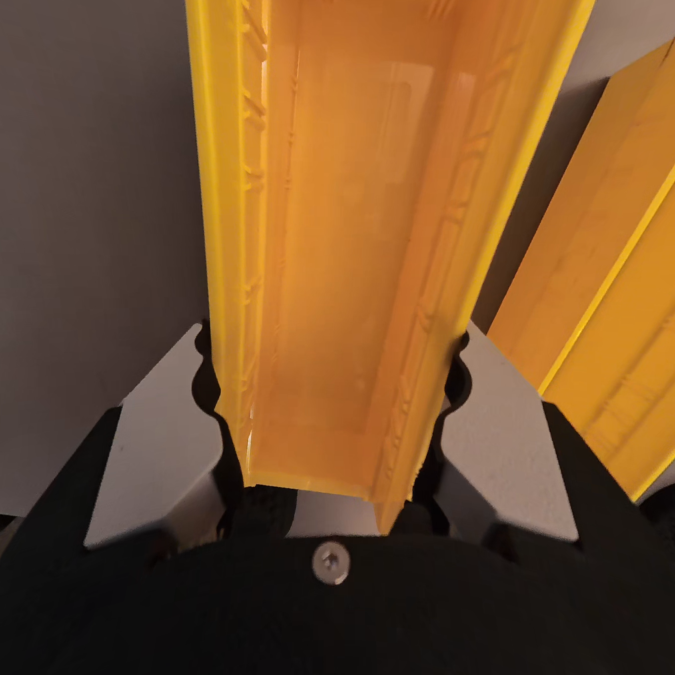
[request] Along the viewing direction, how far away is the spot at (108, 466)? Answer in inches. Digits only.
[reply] 2.7
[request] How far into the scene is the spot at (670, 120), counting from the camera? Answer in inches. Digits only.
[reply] 5.8
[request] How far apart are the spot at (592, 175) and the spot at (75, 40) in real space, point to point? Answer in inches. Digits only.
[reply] 13.2
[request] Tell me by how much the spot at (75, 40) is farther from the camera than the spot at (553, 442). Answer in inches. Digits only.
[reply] 5.3
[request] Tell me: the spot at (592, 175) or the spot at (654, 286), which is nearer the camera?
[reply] spot at (592, 175)
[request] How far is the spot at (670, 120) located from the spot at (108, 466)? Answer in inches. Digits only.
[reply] 9.9
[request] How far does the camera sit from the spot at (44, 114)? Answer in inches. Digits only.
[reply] 8.9
